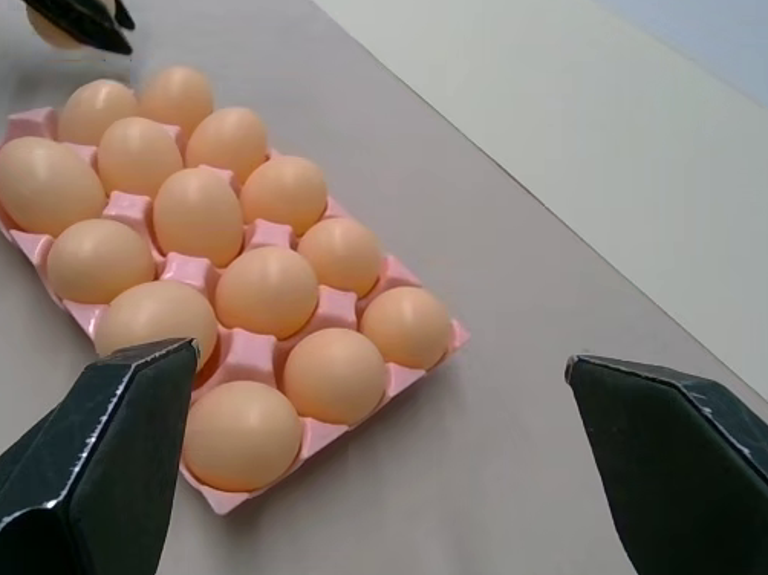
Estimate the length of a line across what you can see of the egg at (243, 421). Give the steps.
Actual span ≈ 3.8 cm
Edges: (235, 492), (249, 381)
Apparent span = √((249 - 235)² + (492 - 381)²) = 112 px
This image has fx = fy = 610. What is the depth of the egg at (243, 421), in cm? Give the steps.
Depth = focal length · actual span / apparent span = 610 · 3.8 / 112 = 20.7 cm
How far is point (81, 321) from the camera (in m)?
0.23
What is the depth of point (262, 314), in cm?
24.5
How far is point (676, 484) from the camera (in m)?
0.07
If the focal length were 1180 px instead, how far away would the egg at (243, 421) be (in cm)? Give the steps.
Depth = focal length · actual span / apparent span = 1180 · 3.8 / 112 = 40.0 cm
